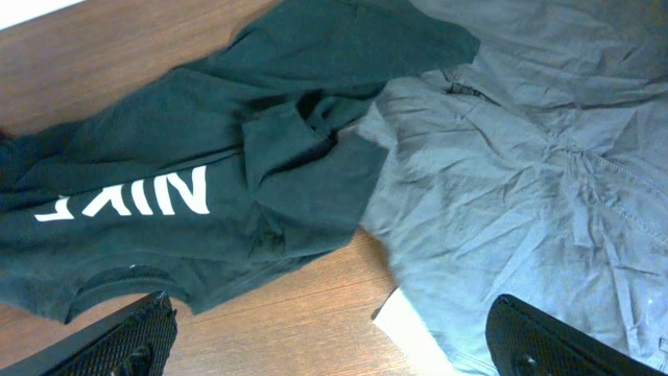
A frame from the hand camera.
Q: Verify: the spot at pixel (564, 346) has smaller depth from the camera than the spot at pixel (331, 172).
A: yes
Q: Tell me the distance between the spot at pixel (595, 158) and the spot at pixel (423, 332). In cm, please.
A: Close to 27.5 cm.
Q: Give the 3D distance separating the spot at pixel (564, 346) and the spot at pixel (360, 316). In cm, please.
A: Looks like 37.2 cm.
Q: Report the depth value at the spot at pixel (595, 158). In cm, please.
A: Close to 36.7 cm.
